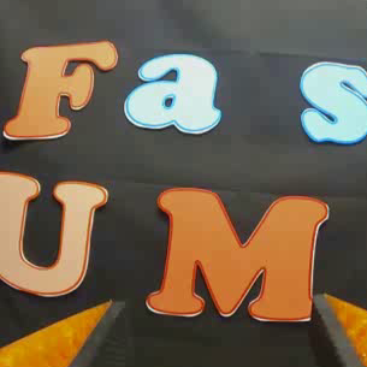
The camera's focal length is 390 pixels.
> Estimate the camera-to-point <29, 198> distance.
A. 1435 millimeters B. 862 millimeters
B
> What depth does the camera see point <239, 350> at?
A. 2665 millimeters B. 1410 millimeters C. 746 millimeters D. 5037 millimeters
C
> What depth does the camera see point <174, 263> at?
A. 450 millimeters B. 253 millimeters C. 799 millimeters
C
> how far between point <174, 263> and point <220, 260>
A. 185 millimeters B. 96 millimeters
B
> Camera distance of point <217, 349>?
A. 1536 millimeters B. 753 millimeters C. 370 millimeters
B
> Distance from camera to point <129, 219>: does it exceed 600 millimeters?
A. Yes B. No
A
